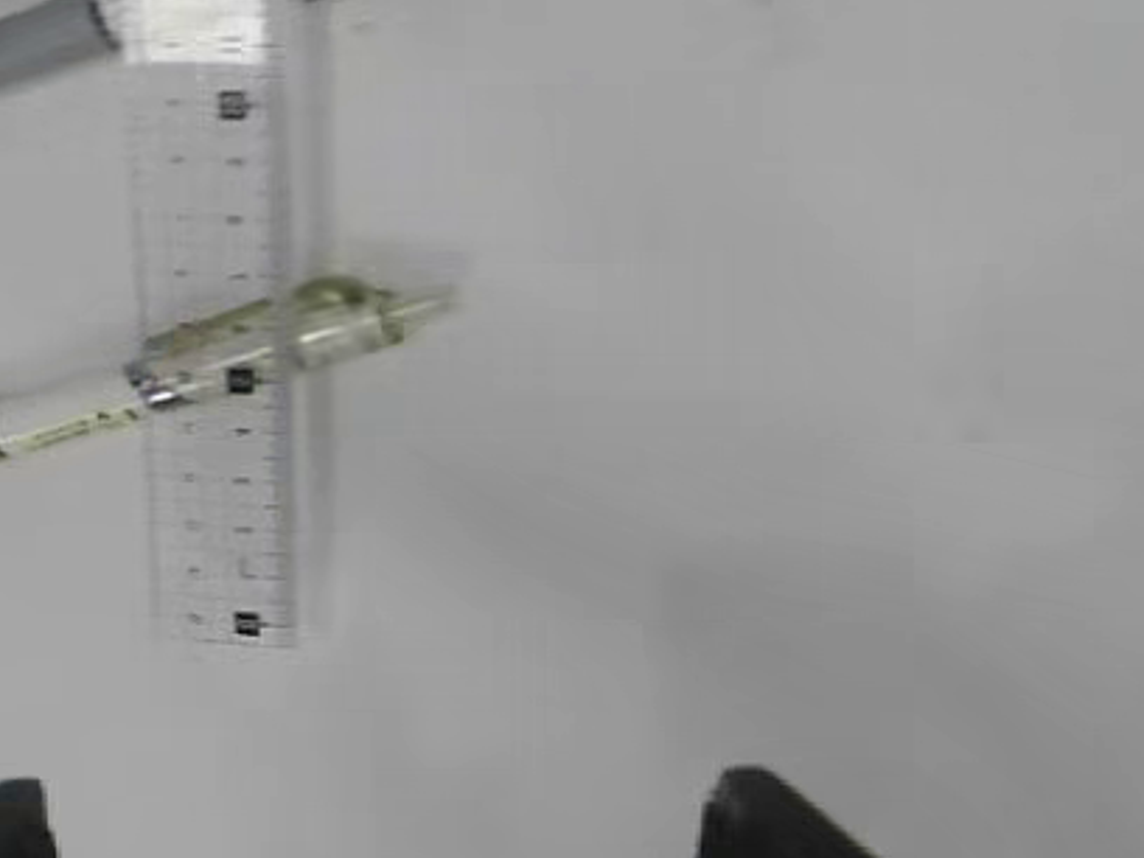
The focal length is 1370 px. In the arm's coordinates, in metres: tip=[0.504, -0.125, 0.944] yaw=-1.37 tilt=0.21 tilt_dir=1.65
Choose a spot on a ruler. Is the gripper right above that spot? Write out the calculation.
Ruler: pixel (220, 326)
Where the gripper would land: (522, 343)
Offset right in the picture ≈ -0.057 m
Offset up in the picture ≈ 0.002 m
Picture right, in the arm's axes = (cos(yaw), sin(yaw)) = (cos(-1.37), sin(-1.37)) = (0.199, -0.980)
Picture up, in the arm's axes = (-sin(yaw), cos(yaw)) = (0.980, 0.199)
Move = offset right * picture right + offset up * picture up = -0.057 * (0.199, -0.980) + 0.002 * (0.980, 0.199) = (-0.009, 0.056) m
Target = tip + move = (0.504, -0.125) + (-0.009, 0.056) = (0.495, -0.069) m
Length of the move = sqrt((-0.009)^2 + 0.056^2) = 0.057 m
Lined up (within 0.02 m)? 0.057 >= 0.02, so no
